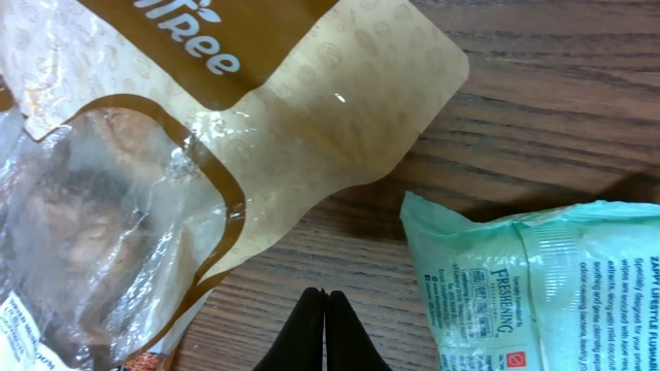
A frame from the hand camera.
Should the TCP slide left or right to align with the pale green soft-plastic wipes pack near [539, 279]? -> Right.
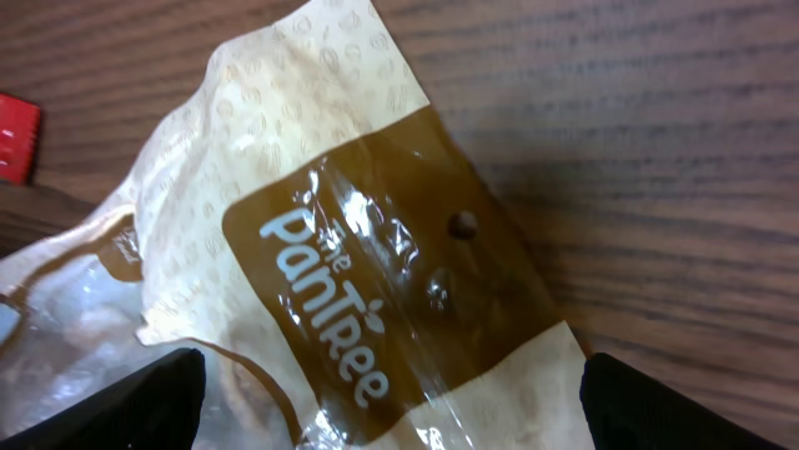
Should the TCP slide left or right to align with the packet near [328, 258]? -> Left.
